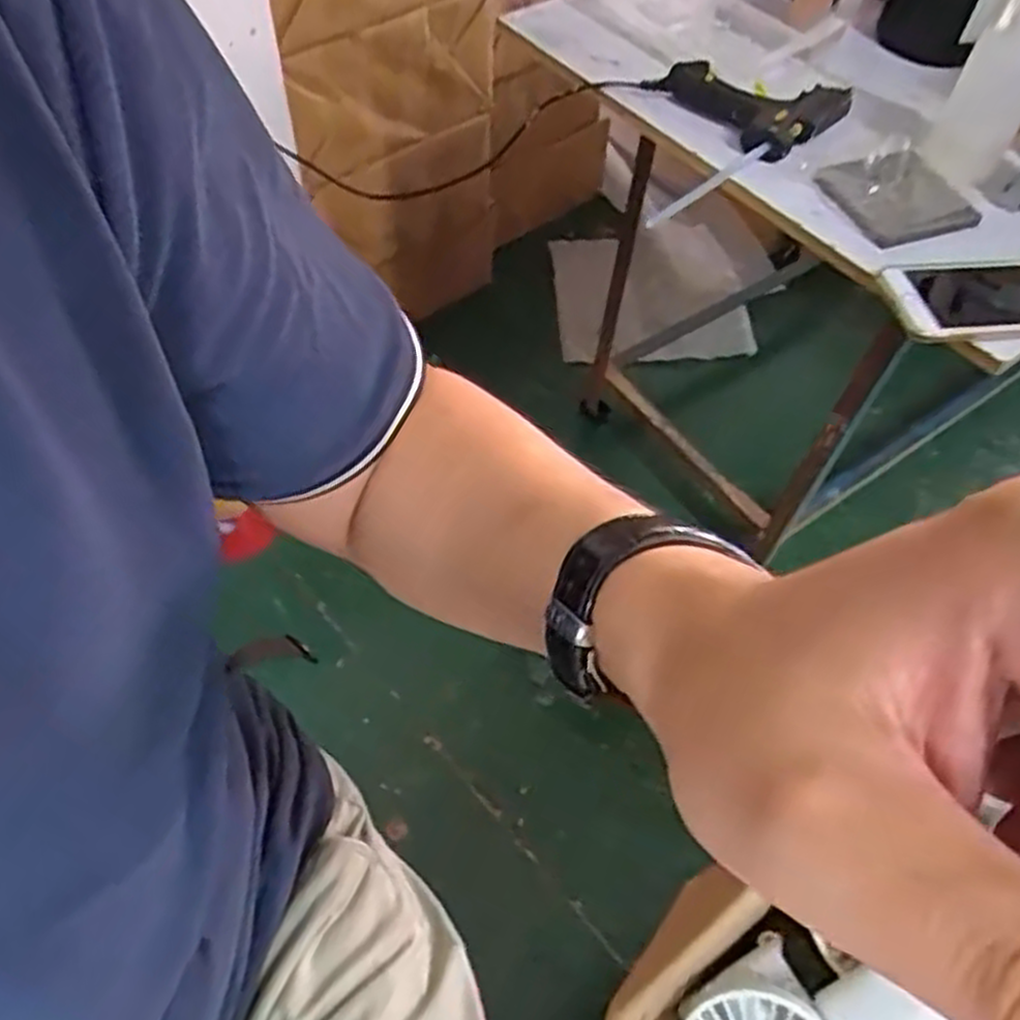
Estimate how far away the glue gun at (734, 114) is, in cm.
75.9
